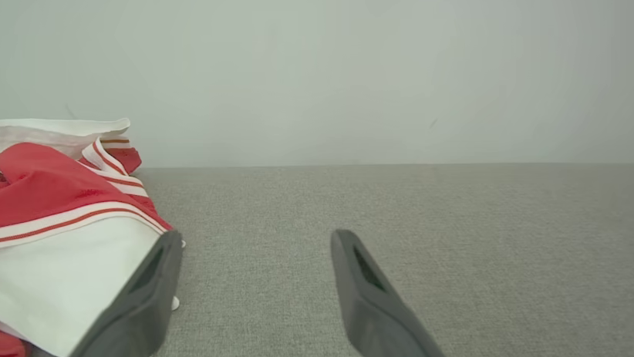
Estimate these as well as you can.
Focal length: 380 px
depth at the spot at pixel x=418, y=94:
0.612 m.
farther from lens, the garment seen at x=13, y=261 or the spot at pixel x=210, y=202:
The spot at pixel x=210, y=202.
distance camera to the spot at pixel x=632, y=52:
0.637 m.
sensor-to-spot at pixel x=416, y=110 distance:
0.622 m.
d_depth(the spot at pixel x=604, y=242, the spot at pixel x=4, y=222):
0.139 m.
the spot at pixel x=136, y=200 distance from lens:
0.300 m.
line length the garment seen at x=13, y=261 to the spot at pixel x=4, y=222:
0.027 m.
